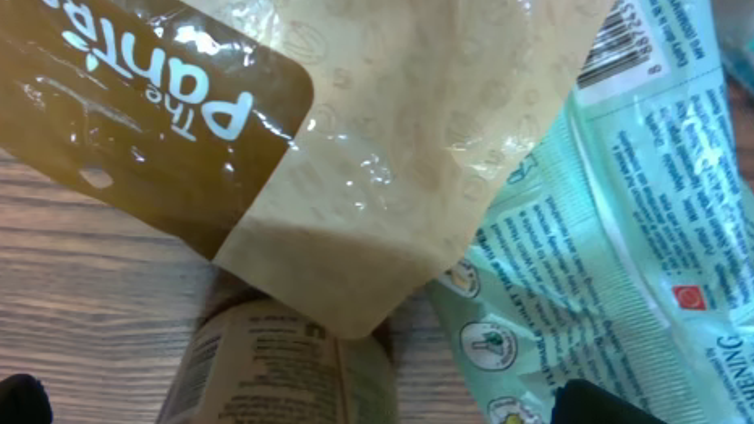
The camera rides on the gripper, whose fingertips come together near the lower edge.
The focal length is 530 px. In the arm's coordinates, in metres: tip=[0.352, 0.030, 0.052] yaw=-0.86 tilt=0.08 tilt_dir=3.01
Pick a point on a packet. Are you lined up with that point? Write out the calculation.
Packet: pixel (626, 285)
Spot straight below the gripper: (312, 295)
Error right in the picture ≈ 0.063 m
Error up in the picture ≈ 0.014 m
Picture right, in the arm's axes = (cos(yaw), sin(yaw)) = (cos(-0.86), sin(-0.86)) = (0.652, -0.758)
Picture up, in the arm's axes = (-sin(yaw), cos(yaw)) = (0.758, 0.652)
Move = error right × picture right + error up × picture up = 0.063 × (0.652, -0.758) + 0.014 × (0.758, 0.652) = (0.052, -0.039) m
Goal = tip + move = (0.352, 0.030) + (0.052, -0.039) = (0.404, -0.009) m
Length of the move = √(0.052² + (-0.039)²) = 0.065 m
Lined up (within 0.02 m)? 0.065 ≥ 0.02, so no
